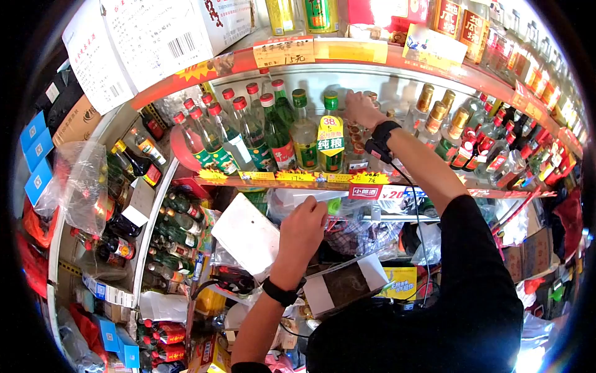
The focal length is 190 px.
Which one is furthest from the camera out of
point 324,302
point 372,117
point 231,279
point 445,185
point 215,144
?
point 231,279

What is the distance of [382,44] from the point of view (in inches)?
7.70

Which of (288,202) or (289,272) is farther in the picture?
(288,202)

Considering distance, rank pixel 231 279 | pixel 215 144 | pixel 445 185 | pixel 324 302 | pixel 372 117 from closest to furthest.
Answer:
pixel 445 185 → pixel 372 117 → pixel 215 144 → pixel 324 302 → pixel 231 279

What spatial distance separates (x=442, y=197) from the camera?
10.81 inches

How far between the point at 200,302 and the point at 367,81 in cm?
139.8

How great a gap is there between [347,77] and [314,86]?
0.406 ft

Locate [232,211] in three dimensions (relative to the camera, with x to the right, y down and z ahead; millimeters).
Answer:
(-315, 84, 770)

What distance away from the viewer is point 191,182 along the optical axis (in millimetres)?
929

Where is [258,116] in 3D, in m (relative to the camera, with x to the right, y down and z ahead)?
(-0.124, -0.194, 0.456)

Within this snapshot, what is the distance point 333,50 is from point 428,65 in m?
0.150

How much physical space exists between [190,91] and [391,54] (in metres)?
0.911

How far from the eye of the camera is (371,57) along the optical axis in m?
0.215

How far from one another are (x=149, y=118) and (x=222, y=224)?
2.511 feet

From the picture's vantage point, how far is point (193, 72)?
24.7cm

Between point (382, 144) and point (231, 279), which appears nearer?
point (382, 144)

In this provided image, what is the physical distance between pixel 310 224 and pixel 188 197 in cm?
103.1

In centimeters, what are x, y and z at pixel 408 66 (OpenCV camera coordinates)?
(15.4, -19.0, 21.4)

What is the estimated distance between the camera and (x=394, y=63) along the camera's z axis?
0.215 metres

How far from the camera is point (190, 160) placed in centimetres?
74.9

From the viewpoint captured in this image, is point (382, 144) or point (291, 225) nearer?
point (291, 225)

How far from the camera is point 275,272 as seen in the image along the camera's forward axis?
32.4cm

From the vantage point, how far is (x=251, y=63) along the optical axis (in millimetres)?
244
